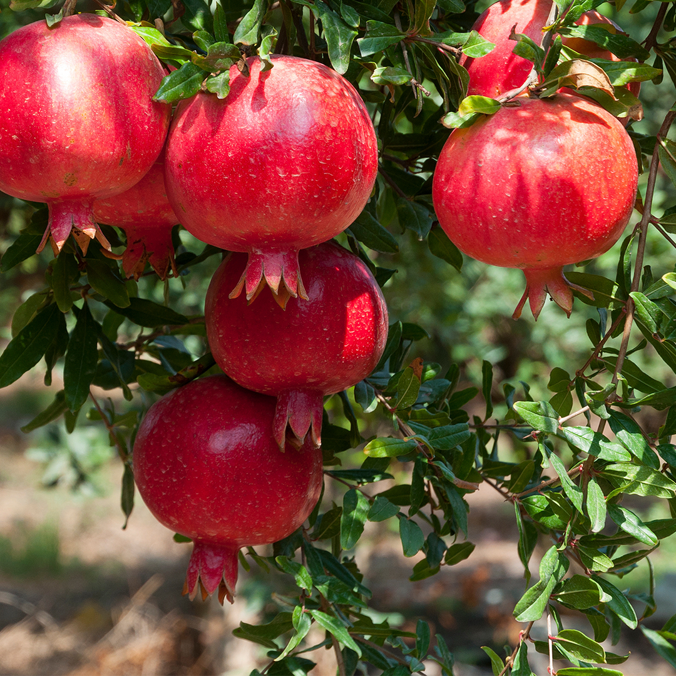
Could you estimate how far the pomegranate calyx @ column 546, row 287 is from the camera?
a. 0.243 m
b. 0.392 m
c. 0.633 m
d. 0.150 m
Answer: c. 0.633 m
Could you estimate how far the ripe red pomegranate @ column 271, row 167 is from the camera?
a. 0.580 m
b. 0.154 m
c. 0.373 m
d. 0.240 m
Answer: a. 0.580 m
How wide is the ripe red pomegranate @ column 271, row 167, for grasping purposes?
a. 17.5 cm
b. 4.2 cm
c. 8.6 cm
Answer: c. 8.6 cm
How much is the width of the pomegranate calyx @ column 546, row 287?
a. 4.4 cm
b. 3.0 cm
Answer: b. 3.0 cm
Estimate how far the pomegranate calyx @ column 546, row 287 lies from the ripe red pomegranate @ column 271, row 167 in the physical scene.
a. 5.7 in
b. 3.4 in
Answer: a. 5.7 in
